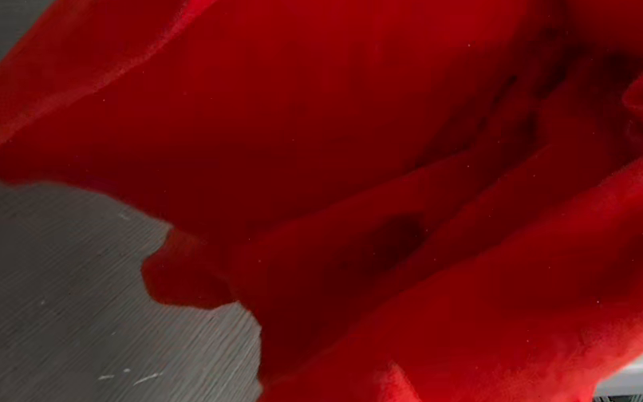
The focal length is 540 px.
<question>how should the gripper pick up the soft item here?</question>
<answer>pinch a raised fold gently and lift slowly so it doesn't slip or snag.</answer>
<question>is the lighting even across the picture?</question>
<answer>no, it's fairly dim, with deep shadows in the folds and brighter patches toward the lower right.</answer>
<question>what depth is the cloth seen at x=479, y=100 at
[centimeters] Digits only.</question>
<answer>16.3</answer>
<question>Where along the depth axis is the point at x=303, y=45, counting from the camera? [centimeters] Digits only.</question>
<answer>15.2</answer>
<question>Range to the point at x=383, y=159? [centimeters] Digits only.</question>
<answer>17.1</answer>
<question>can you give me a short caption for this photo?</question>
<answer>crumpled red fabric on a grey surface</answer>
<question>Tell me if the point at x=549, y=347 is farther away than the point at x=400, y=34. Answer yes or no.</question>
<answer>no</answer>
